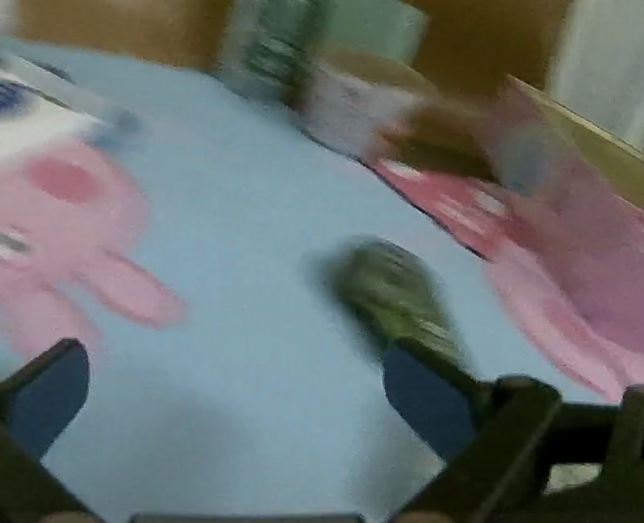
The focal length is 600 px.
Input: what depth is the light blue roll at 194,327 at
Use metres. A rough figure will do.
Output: I can't see the light blue roll here.
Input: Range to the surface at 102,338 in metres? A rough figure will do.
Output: 0.17 meters
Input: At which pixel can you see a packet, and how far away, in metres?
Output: 401,300, 0.24 meters
